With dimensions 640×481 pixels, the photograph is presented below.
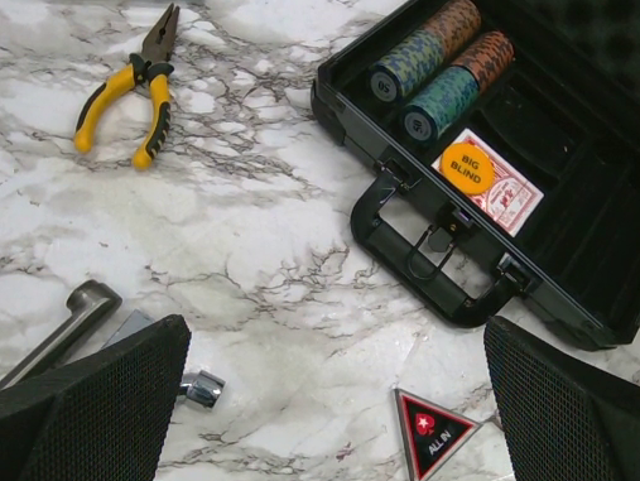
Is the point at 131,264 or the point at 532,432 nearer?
the point at 532,432

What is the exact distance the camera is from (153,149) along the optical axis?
37.0 cm

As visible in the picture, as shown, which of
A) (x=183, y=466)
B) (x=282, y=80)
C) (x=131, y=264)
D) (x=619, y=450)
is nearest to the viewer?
(x=619, y=450)

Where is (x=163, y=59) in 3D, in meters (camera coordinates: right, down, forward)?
(-0.124, -0.143, 0.409)

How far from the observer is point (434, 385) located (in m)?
0.361

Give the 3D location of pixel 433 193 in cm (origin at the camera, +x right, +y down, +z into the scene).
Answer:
(8.8, -3.6, 37.9)

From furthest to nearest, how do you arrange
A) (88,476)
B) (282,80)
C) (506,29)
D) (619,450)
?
(506,29)
(282,80)
(88,476)
(619,450)

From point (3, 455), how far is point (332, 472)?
0.282 meters

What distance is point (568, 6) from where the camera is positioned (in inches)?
18.21

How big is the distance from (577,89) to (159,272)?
0.411 meters

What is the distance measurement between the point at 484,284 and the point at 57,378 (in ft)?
1.168

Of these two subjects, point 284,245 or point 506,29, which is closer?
point 284,245

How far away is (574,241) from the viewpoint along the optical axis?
1.366 feet

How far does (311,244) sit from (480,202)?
0.144 meters

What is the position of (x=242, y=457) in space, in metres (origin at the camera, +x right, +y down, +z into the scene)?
(-0.049, 0.140, 0.315)

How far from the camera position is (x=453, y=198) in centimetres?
36.8

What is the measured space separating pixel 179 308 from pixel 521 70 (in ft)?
1.273

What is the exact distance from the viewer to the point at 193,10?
45.0cm

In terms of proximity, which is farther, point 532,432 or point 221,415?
point 221,415

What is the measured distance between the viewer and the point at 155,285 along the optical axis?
34.7 centimetres

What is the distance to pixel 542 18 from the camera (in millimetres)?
456

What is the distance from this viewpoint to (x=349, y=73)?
1.358ft

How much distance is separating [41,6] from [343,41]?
25.1 cm
